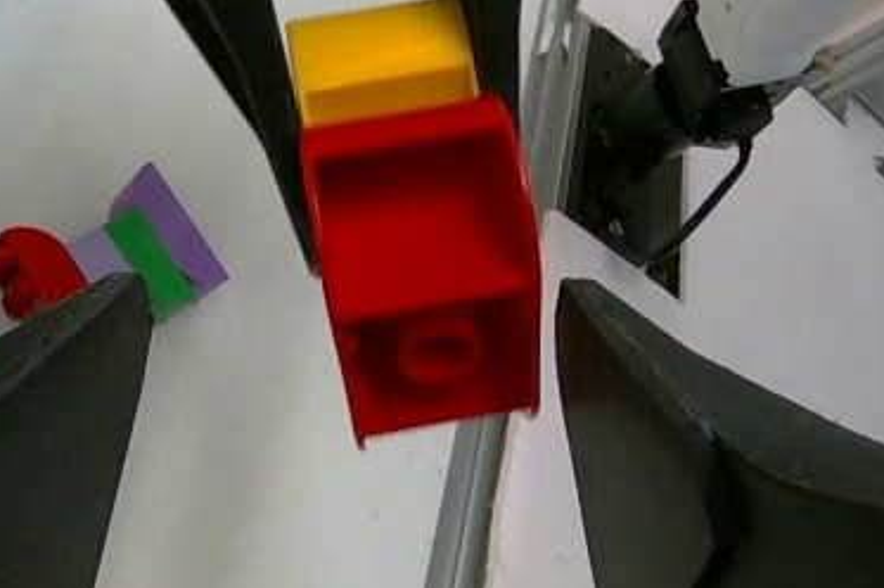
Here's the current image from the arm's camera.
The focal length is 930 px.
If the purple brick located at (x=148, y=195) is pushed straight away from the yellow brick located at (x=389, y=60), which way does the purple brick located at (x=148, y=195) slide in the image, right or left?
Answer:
Left
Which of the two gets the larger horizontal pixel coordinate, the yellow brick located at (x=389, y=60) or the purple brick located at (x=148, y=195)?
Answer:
The yellow brick
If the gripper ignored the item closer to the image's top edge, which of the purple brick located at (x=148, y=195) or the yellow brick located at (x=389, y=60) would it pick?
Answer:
The purple brick
